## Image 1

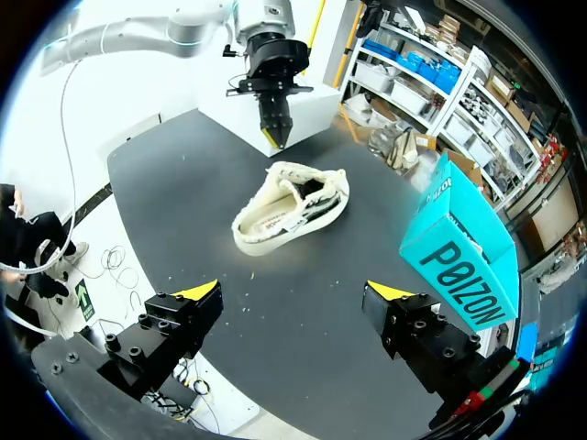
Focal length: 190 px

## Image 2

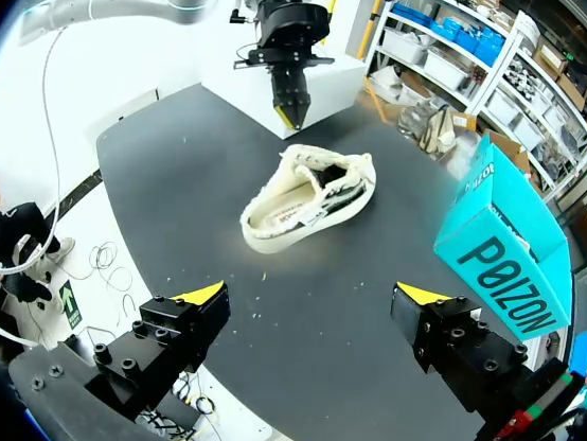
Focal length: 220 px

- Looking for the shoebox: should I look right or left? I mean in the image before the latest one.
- right
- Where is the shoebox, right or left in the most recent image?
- right
